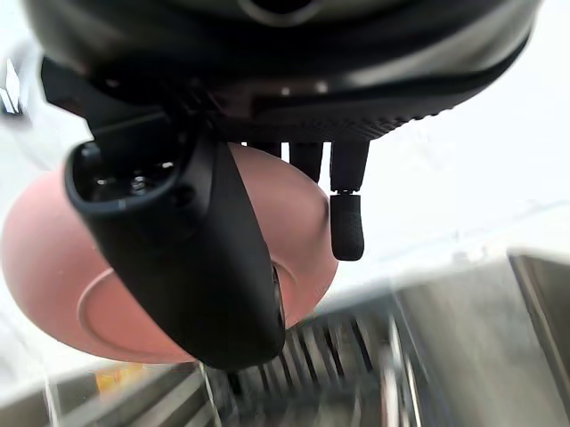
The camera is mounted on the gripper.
Q: What distance separates point 263,347 from point 304,209, in centimeters? Just the number.
A: 5.1
Q: How far is point 263,347 from me, looking through this camera, in centimeters? Just the number.
A: 7.6
Q: What's the camera's distance to point 212,165, in centimeters? Just the number.
A: 5.9
Q: How far back from point 61,189 is point 494,315 along the optical axis, in centimeters? Just the number.
A: 8.9
Q: Which is the closer of the two, point 74,165 or point 304,209?
A: point 74,165
Q: In the actual world, point 74,165 is how far from point 494,315, in centimeters? Just the number.
A: 23.3
Q: Could you check if point 228,195 is closer to the camera than 5 cm?
A: No.
